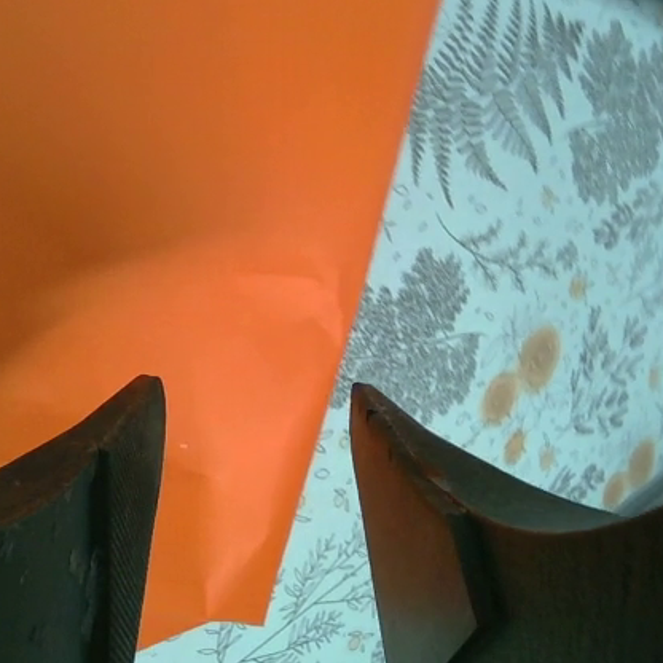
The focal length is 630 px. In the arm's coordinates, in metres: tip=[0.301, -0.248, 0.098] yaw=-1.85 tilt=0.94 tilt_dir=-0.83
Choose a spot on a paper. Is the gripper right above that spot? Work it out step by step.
Paper: pixel (112, 137)
Where the gripper would land: (122, 347)
Gap right in the image ≈ -0.004 m
Gap up in the image ≈ 0.070 m
Image right, in the arm's axes = (cos(yaw), sin(yaw)) = (cos(-1.85), sin(-1.85)) = (-0.276, -0.961)
Image up, in the arm's axes = (-sin(yaw), cos(yaw)) = (0.961, -0.276)
Move = gap right × image right + gap up × image up = -0.004 × (-0.276, -0.961) + 0.070 × (0.961, -0.276) = (0.068, -0.015) m
Goal = tip + move = (0.301, -0.248) + (0.068, -0.015) = (0.369, -0.263) m
Length of the move = √(0.068² + (-0.015)²) = 0.070 m
Lined up (within 0.02 m)? 0.070 ≥ 0.02, so no
